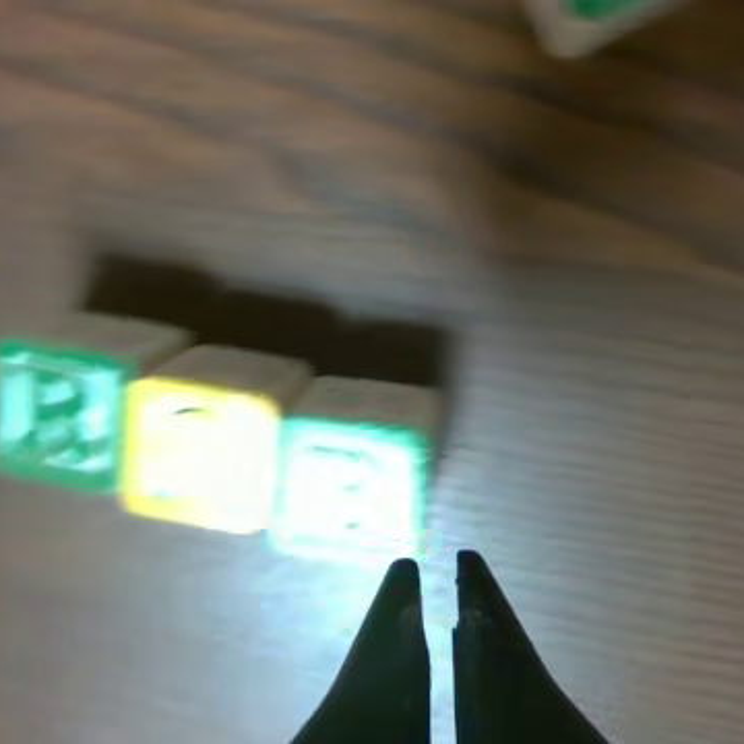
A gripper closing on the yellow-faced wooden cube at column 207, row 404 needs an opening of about 3 cm.
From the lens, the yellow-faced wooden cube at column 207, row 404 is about 13 cm away.
